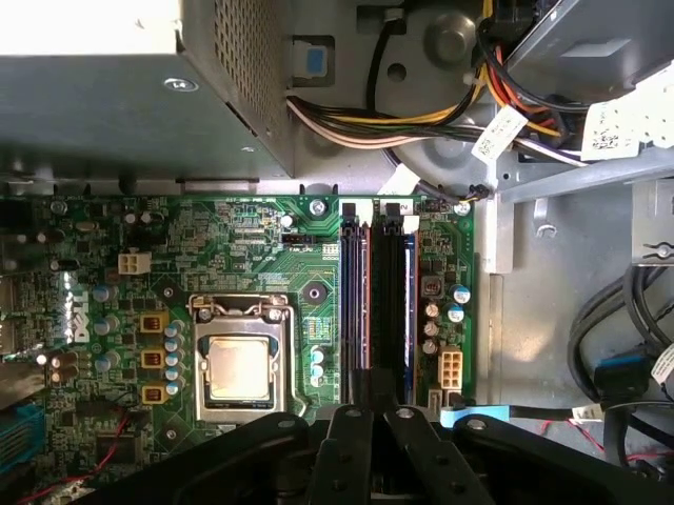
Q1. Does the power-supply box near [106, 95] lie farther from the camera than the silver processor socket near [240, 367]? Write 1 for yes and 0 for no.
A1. 0

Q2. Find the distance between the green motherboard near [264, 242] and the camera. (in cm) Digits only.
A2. 21.1

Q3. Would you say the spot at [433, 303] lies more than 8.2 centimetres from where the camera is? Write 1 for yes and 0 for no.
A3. 1

